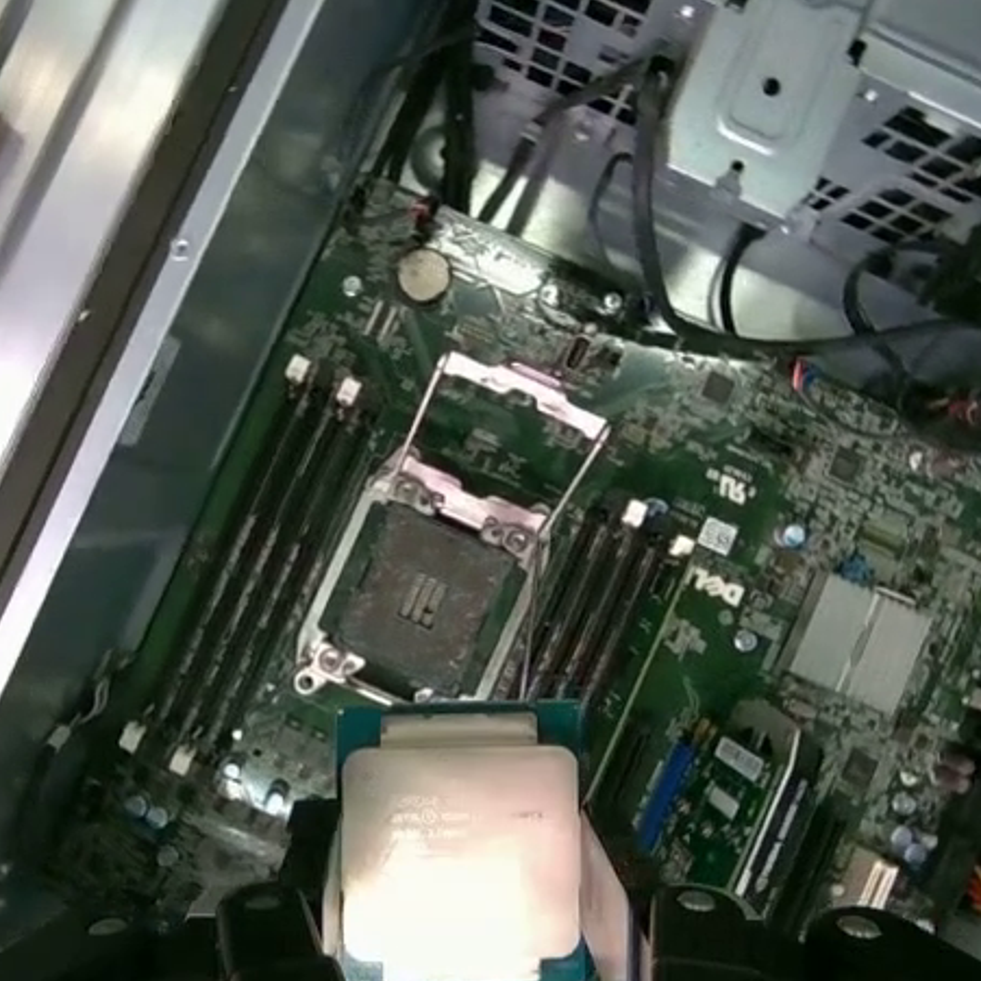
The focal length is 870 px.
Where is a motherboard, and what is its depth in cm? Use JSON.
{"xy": [486, 494], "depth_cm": 32.8}
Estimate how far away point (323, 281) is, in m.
0.335
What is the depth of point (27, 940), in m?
0.099
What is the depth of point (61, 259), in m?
0.356
